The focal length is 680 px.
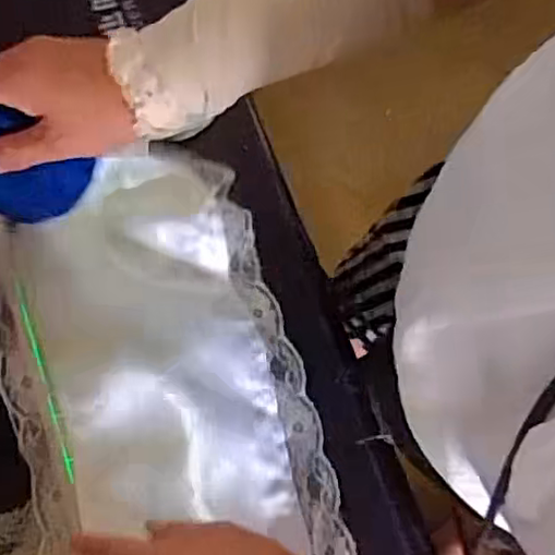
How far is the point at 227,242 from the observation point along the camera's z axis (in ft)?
2.026

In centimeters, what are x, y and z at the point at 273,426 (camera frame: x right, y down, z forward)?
(-0.7, 13.2, 59.2)

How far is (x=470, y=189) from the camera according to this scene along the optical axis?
312 millimetres

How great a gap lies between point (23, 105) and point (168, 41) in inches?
3.67

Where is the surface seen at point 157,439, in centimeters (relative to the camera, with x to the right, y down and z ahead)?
(-9.8, 13.1, 52.9)

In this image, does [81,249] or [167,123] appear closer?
[167,123]

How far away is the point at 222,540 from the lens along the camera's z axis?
0.412 metres

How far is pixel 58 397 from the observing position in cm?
50.5

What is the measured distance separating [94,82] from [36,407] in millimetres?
248

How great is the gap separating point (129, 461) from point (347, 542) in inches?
7.62

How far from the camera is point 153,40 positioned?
0.385m

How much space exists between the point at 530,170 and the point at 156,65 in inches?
8.15

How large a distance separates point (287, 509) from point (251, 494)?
0.126 ft

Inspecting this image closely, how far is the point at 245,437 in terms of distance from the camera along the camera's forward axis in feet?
1.873

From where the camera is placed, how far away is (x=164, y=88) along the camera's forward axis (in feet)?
1.244

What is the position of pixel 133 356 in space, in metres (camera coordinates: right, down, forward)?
(-0.122, 0.066, 0.551)

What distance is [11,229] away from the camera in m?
0.520

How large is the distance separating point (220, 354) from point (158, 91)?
0.258 meters

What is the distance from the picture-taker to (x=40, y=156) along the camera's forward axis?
0.397 metres
